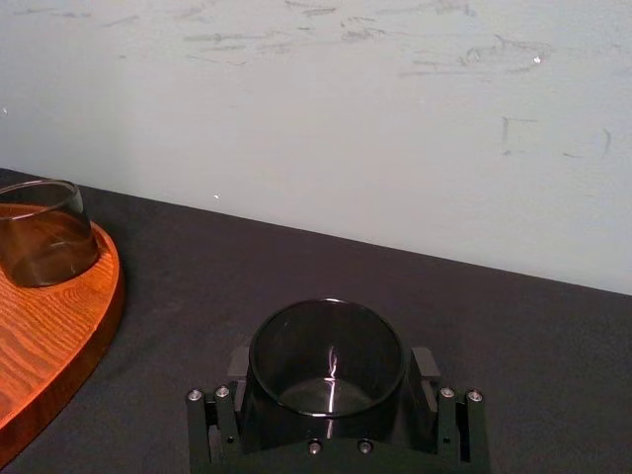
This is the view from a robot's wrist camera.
what depth is the spot at [228, 231] at -> 14.7 inches
what depth is the spot at [54, 459] at -> 7.3 inches
what depth is the spot at [506, 235] at -> 12.0 inches
what depth is the spot at [118, 149] at -> 16.5 inches
